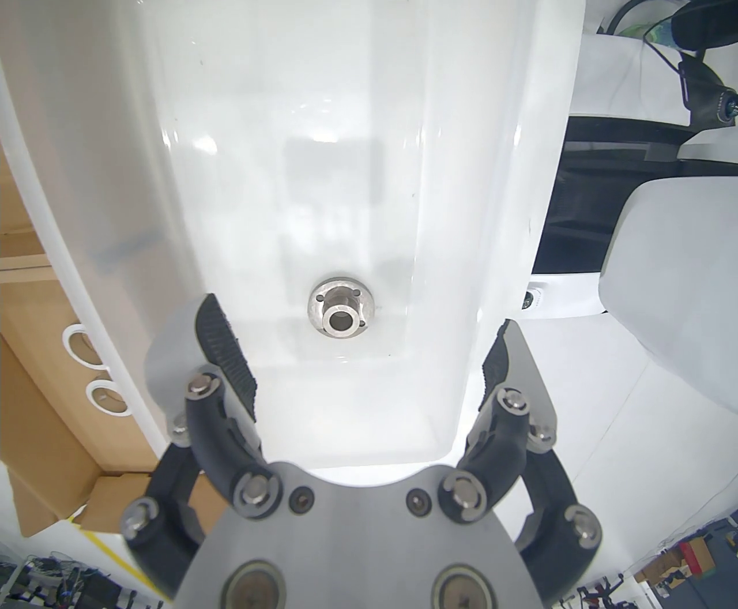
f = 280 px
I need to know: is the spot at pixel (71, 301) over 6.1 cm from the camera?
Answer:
Yes
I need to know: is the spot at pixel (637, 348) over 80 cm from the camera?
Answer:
Yes
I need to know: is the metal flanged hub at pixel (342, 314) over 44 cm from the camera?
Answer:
No
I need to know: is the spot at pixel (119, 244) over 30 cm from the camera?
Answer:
No
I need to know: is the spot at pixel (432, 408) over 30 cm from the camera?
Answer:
No
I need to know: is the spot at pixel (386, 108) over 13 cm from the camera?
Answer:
Yes
